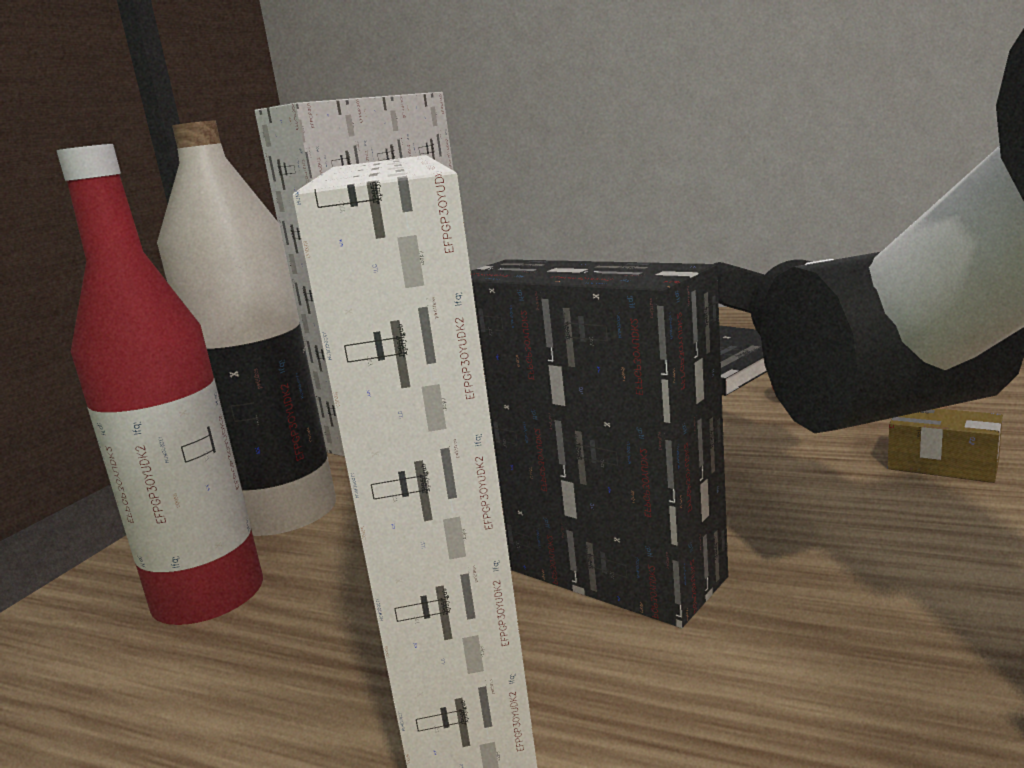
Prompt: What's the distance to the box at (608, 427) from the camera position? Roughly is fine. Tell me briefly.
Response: That's 45 cm.

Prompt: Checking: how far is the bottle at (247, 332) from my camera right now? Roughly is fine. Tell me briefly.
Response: The camera is 58 cm from the bottle at (247, 332).

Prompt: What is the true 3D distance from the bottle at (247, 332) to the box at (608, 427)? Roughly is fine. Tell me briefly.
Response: Just about 29 cm.

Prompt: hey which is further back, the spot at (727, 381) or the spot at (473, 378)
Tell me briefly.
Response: I'd go with the spot at (727, 381).

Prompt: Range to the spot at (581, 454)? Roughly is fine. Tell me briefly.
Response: The camera is 46 cm from the spot at (581, 454).

